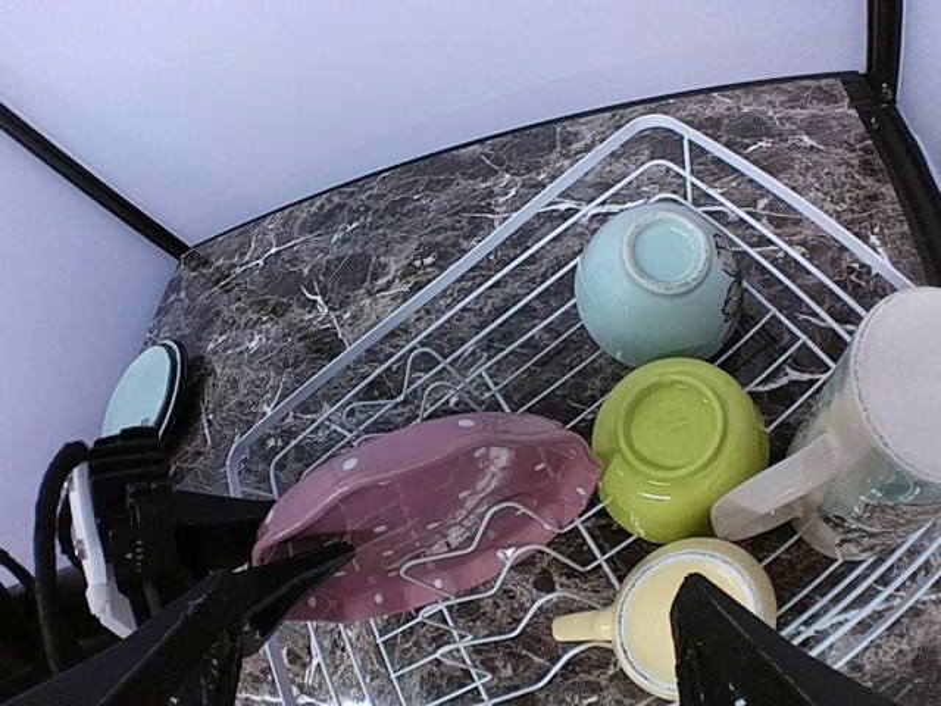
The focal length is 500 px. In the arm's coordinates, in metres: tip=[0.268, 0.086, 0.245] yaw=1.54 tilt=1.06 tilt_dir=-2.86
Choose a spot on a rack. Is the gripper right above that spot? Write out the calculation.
Rack: pixel (491, 337)
Going straight down, the gripper lands at: (598, 610)
Gap right in the image ≈ -0.096 m
Gap up in the image ≈ 0.226 m
Image right, in the arm's axes = (cos(yaw), sin(yaw)) = (cos(1.54), sin(1.54)) = (0.031, 1.000)
Image up, in the arm's axes = (-sin(yaw), cos(yaw)) = (-1.000, 0.031)
Move = gap right × image right + gap up × image up = -0.096 × (0.031, 1.000) + 0.226 × (-1.000, 0.031) = (-0.229, -0.089) m
New position = tip + move = (0.268, 0.086) + (-0.229, -0.089) = (0.039, -0.003) m
Distance to move = √((-0.229)² + (-0.089)²) = 0.246 m
Lined up (within 0.02 m)? 0.246 ≥ 0.02, so no
